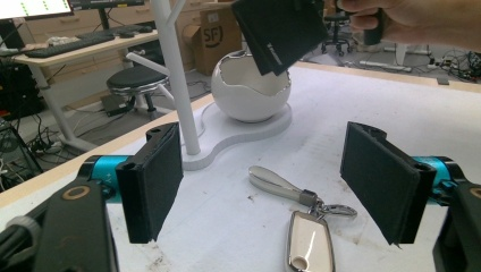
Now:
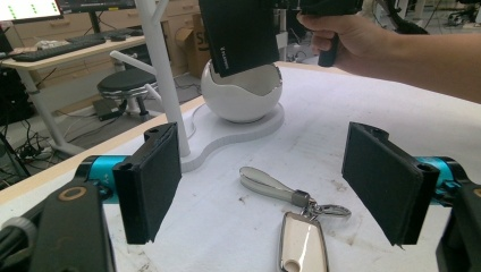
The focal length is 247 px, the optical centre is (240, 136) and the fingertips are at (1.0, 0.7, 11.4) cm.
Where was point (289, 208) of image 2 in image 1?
[296, 207]
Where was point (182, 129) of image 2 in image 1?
[192, 128]
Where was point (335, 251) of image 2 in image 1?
[341, 249]
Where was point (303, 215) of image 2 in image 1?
[310, 214]
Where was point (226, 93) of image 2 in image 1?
[235, 93]
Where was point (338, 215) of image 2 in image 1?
[345, 215]
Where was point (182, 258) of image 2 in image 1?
[193, 253]
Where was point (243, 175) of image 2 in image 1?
[252, 173]
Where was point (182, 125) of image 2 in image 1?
[192, 123]
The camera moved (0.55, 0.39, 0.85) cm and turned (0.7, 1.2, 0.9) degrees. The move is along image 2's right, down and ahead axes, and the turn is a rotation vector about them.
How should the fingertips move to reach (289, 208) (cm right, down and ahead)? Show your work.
Same point in image 1: (296, 207)
Lens distortion: small
Without the rotation = (296, 207) rotated by (-0.7, -1.2, -0.9) degrees = (292, 209)
Parallax in x = 292 - 289 = 3 px, too small to triangulate
Estimated depth ≈ 26.7 cm
Right of the camera = (x - centre x) · depth / focal length = (289 - 240) · 26.7 / 247 = 5.3 cm
Down from the camera = (y - centre y) · depth / focal length = (208 - 136) · 26.7 / 247 = 7.8 cm
From the fingertips = (right, down, depth) - fingertips = (5.3, 7.8, 26.7) - (1.0, 0.7, 11.4) = (4.3, 7.1, 15.3) cm
Between the fingers? no
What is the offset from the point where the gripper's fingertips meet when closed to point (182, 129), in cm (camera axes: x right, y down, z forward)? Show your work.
Same point in image 1: (192, 128)
Lens distortion: small
Without the rotation = (192, 128) rotated by (-0.7, -1.2, -0.9) degrees = (187, 132)
Parallax in x = 187 - 182 = 5 px, too small to triangulate
Estimated depth ≈ 33.2 cm
Right of the camera ≈ -7.9 cm
Down from the camera ≈ -0.8 cm
From the fingertips = (right, down, depth) - fingertips = (-7.9, -0.8, 33.2) - (1.0, 0.7, 11.4) = (-8.9, -1.5, 21.8) cm
Between the fingers? no
